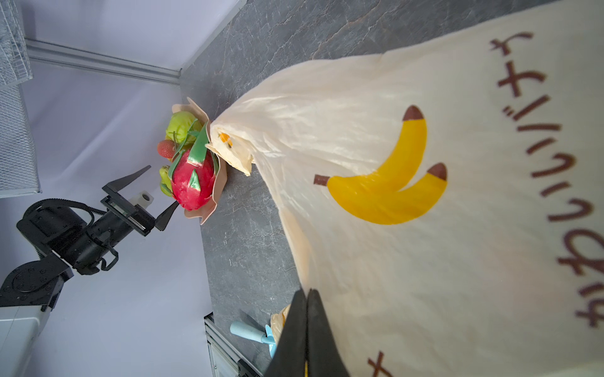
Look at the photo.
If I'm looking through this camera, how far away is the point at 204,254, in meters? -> I'd say 0.689 m.
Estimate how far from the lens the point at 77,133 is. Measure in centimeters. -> Maybe 50.3 cm.
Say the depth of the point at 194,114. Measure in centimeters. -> Somewhere near 43.1 cm.
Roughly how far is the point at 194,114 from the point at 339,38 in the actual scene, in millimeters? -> approx 322 mm
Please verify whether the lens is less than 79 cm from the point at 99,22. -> Yes
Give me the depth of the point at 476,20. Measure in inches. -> About 6.7 in.
